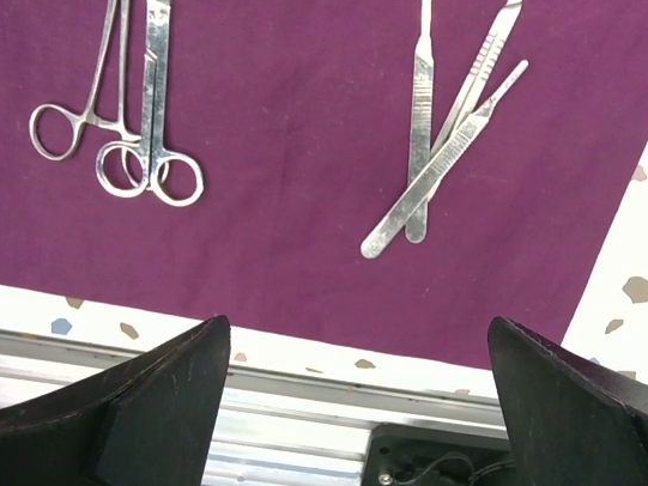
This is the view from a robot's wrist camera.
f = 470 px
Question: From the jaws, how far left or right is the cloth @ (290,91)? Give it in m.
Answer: It's 0.034m to the left.

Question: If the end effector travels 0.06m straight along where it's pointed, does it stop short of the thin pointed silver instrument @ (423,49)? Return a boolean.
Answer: true

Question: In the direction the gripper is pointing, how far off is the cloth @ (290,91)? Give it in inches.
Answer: 5.2in ahead.

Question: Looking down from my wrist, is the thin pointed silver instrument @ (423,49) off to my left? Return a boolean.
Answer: false

